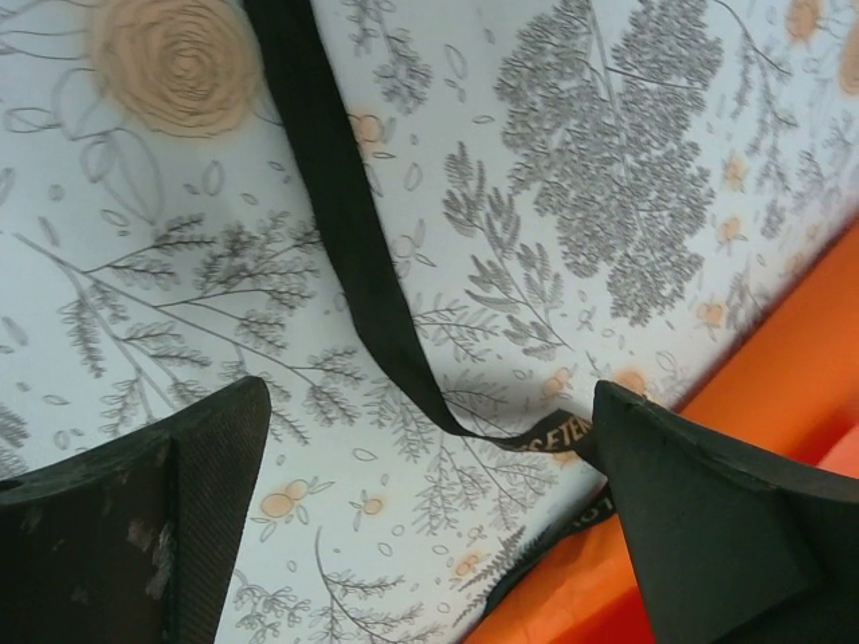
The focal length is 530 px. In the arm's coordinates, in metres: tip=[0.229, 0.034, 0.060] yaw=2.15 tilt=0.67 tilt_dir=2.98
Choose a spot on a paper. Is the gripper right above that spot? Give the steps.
Paper: at (792, 364)
Spot straight below the gripper: (363, 327)
Gap right in the picture ≈ 0.227 m
Gap up in the picture ≈ -0.053 m
Picture right, in the arm's axes = (cos(yaw), sin(yaw)) = (cos(2.15), sin(2.15)) = (-0.547, 0.837)
Picture up, in the arm's axes = (-sin(yaw), cos(yaw)) = (-0.837, -0.547)
Move = gap right * picture right + gap up * picture up = 0.227 * (-0.547, 0.837) + (-0.053) * (-0.837, -0.547) = (-0.080, 0.219) m
Target = tip + move = (0.229, 0.034) + (-0.080, 0.219) = (0.149, 0.253) m
Distance to move = sqrt((-0.080)^2 + 0.219^2) = 0.233 m
Lined up (within 0.02 m)? 0.233 >= 0.02, so no
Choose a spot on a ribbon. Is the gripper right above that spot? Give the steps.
Ribbon: at (352, 228)
Spot straight below the gripper: (363, 327)
Gap right in the picture ≈ -0.002 m
Gap up in the picture ≈ 0.037 m
Picture right, in the arm's axes = (cos(yaw), sin(yaw)) = (cos(2.15), sin(2.15)) = (-0.547, 0.837)
Picture up, in the arm's axes = (-sin(yaw), cos(yaw)) = (-0.837, -0.547)
Move = gap right * picture right + gap up * picture up = -0.002 * (-0.547, 0.837) + 0.037 * (-0.837, -0.547) = (-0.030, -0.022) m
Target = tip + move = (0.229, 0.034) + (-0.030, -0.022) = (0.199, 0.012) m
Distance to move = sqrt((-0.030)^2 + (-0.022)^2) = 0.037 m
Lined up (within 0.02 m)? 0.037 >= 0.02, so no
